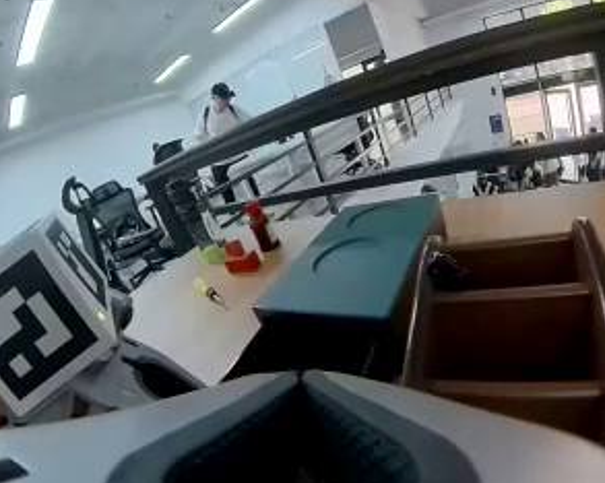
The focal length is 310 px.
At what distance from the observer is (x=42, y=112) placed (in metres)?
4.193

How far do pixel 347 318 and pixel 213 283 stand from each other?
0.399m

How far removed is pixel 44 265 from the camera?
118 millimetres

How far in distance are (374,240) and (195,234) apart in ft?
1.741

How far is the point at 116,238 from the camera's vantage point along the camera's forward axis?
120.36 inches

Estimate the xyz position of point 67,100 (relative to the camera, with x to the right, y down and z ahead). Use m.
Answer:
(-4.258, -2.493, 4.452)

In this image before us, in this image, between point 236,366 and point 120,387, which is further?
point 236,366

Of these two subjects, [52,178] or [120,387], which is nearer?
[120,387]

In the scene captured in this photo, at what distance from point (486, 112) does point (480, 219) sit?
6581mm

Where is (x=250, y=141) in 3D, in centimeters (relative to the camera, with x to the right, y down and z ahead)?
(-14.8, -28.7, 85.2)

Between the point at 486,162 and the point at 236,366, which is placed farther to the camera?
the point at 486,162

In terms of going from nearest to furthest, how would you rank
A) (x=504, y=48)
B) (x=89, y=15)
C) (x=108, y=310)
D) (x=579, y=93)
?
(x=108, y=310), (x=504, y=48), (x=89, y=15), (x=579, y=93)

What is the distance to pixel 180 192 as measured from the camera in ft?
2.353

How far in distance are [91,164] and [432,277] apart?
6.592m

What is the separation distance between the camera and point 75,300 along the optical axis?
4.86 inches

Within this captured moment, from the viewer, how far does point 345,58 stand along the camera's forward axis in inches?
186.00

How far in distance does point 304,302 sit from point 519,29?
558 millimetres

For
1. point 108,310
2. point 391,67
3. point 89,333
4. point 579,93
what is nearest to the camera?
point 89,333

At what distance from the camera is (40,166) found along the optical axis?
4510 mm

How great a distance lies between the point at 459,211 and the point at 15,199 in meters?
6.563

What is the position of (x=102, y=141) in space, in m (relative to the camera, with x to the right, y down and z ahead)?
(-3.901, -1.904, 5.214)

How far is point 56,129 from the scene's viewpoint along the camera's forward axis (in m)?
4.618

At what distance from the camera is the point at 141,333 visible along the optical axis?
519 millimetres
